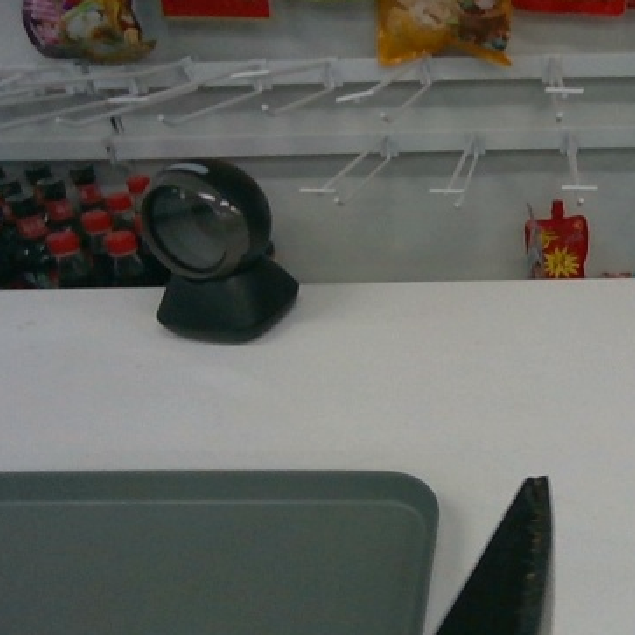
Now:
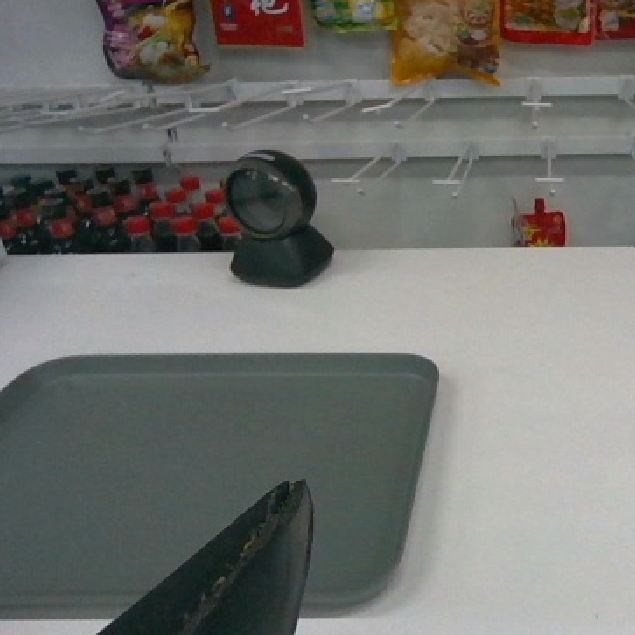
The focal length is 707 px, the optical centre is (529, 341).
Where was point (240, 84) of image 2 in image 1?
[195, 65]
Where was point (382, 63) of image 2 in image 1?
[367, 38]
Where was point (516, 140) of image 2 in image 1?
[530, 131]
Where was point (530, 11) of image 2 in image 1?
out of view
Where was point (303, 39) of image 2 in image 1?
[269, 8]
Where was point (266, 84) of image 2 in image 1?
[227, 65]
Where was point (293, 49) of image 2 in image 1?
[257, 21]
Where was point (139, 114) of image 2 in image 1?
[73, 101]
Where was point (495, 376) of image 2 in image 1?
hidden
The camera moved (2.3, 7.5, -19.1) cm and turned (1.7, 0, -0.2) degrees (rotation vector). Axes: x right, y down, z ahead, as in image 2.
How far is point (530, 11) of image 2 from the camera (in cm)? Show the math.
Match in image 1: out of view, so can't triangulate
Estimated depth ≈ 107.0 cm
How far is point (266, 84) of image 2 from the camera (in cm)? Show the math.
Match in image 1: (227, 65)
Lens distortion: small
Corrected for the turn = (227, 65) rotated by (-1.7, 0, 0.2) degrees = (231, 88)
Disparity in x = 231 − 266 = -35 px
Pixels from centre = 231 − 529 = -298 px
Depth = (focal length × move right − pixels from centre × move ahead) ÷ disparity = (707 × 2.3 − (-298) × (-19.1)) ÷ (-35) = (1626.1 − 5691.8) ÷ (-35) = -4065.7 ÷ (-35) = 116.2 cm
